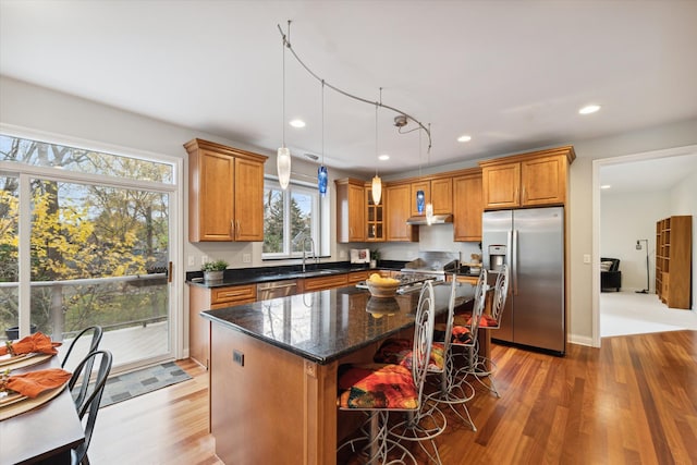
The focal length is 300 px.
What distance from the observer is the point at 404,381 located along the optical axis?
1.54 metres

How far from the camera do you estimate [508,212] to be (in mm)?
3965

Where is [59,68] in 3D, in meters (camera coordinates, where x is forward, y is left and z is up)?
(2.31, 2.20, 1.25)

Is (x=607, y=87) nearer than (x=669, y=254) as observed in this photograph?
Yes

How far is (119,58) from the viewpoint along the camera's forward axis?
2.18 meters

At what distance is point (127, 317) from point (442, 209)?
4398 millimetres

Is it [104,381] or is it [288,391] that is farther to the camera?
[288,391]

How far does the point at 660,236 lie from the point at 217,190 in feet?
31.6

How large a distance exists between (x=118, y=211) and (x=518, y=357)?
4.76m

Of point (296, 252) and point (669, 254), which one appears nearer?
point (296, 252)

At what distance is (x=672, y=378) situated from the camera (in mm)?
3002

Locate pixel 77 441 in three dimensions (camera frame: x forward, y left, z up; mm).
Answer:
(869, 774, -598)

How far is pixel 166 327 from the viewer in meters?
3.50

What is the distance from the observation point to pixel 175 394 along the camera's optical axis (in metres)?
2.69

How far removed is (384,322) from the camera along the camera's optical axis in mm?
1726

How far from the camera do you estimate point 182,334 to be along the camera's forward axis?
3.50 meters

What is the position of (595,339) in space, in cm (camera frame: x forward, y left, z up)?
(383, -311, -135)

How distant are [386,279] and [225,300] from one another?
6.05 feet

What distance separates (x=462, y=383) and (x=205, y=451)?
219 centimetres

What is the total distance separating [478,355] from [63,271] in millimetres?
4121

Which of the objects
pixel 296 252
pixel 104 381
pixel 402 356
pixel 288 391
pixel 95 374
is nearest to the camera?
pixel 104 381

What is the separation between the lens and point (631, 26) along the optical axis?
1.85 meters

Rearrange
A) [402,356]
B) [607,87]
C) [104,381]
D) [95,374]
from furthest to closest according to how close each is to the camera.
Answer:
[95,374] → [607,87] → [402,356] → [104,381]
